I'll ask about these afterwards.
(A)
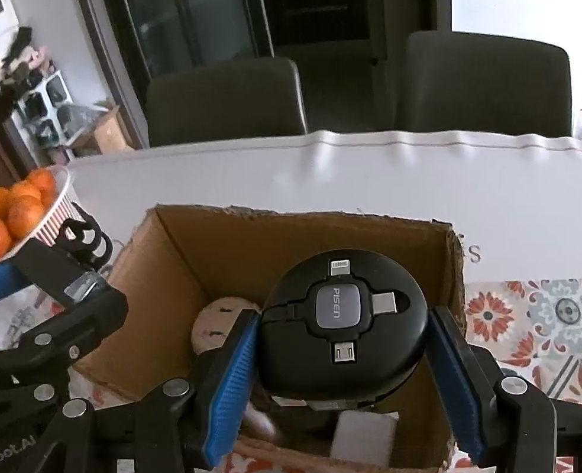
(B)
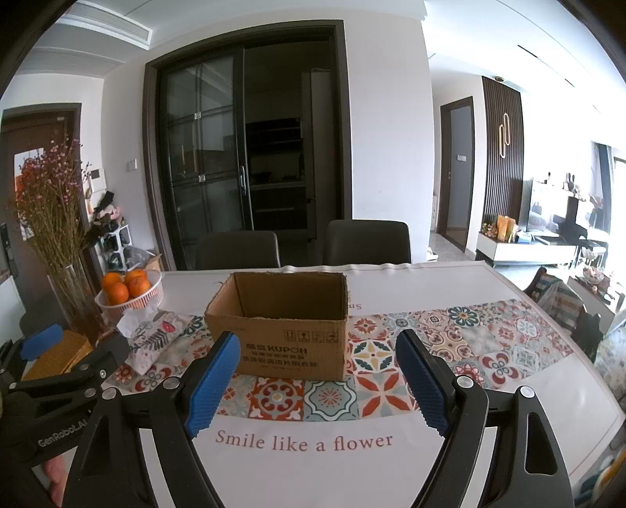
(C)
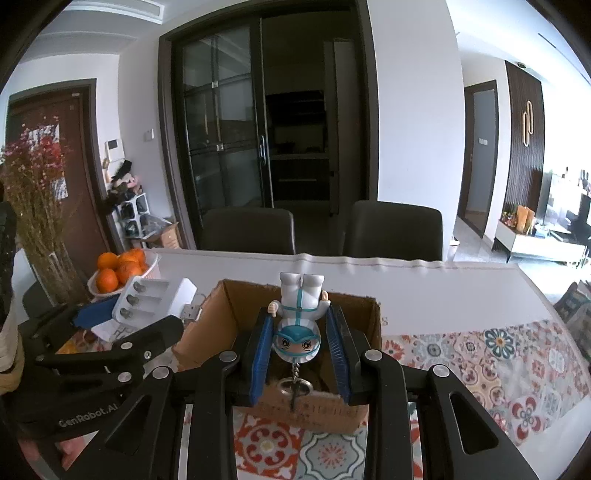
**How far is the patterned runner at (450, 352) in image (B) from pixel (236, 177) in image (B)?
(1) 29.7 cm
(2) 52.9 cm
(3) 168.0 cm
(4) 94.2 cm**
3

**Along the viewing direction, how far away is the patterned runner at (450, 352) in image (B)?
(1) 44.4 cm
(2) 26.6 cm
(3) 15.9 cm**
1

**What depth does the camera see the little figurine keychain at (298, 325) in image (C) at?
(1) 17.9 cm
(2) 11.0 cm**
2

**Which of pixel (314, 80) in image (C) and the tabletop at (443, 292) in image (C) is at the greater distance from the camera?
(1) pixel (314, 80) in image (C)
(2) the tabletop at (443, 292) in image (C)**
1

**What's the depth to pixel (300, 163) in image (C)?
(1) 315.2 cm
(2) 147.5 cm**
1

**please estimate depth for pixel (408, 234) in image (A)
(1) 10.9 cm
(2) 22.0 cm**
2

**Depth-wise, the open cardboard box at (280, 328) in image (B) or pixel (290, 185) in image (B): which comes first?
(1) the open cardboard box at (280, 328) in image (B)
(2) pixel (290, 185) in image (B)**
1

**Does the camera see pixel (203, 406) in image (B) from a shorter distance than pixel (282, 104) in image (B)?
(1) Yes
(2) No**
1

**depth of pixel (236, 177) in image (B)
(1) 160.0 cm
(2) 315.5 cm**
1

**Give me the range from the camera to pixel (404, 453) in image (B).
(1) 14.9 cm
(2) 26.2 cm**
2

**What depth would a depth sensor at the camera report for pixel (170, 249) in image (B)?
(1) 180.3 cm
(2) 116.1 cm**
1

